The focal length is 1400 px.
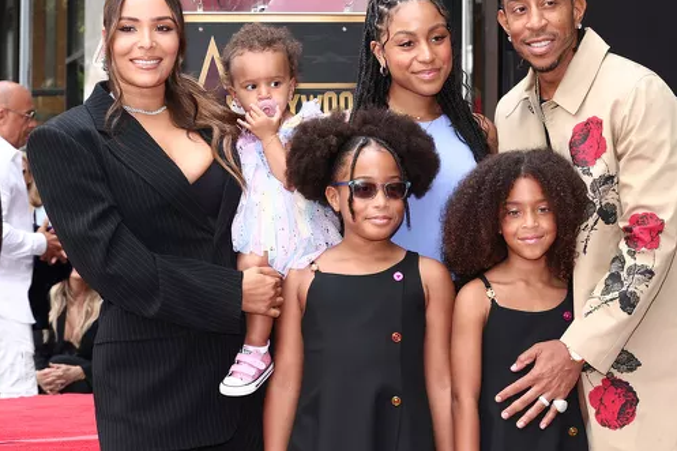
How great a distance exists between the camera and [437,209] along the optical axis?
12.3ft

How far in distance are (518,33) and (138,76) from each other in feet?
3.22

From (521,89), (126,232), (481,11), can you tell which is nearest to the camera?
(126,232)

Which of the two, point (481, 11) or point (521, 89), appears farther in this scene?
point (481, 11)

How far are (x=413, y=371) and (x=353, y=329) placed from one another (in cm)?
18

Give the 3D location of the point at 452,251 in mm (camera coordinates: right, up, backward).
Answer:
(289, -65, -3529)

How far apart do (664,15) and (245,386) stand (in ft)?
12.3

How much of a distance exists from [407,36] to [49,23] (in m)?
12.9

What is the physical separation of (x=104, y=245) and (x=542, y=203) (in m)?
1.07

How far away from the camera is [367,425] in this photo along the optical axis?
3.31 metres

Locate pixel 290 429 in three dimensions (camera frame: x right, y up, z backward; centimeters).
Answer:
(-12, -50, -340)

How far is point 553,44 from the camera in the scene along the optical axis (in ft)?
11.7

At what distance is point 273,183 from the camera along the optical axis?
150 inches

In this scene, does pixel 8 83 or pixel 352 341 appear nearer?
pixel 352 341

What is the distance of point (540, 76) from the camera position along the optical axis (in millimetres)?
3665

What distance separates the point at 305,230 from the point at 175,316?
689 millimetres

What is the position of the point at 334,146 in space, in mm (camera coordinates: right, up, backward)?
(-10, 199, -3536)

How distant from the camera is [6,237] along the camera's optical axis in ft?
21.0

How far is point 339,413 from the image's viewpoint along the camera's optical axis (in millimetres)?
3333

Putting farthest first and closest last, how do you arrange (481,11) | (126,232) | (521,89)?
(481,11) > (521,89) > (126,232)

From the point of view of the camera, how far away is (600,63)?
11.6 ft

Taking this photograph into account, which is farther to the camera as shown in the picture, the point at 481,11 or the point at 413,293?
the point at 481,11

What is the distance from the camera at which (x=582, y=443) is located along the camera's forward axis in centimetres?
342
